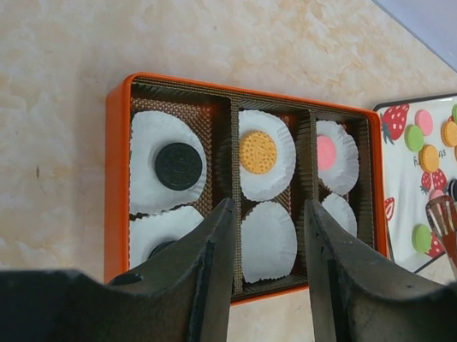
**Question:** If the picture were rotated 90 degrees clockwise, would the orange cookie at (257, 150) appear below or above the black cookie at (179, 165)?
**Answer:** below

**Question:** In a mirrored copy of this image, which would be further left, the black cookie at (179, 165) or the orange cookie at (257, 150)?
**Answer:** the orange cookie

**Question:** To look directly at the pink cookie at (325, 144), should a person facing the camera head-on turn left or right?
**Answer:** left

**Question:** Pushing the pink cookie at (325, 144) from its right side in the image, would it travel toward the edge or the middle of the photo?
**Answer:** the middle

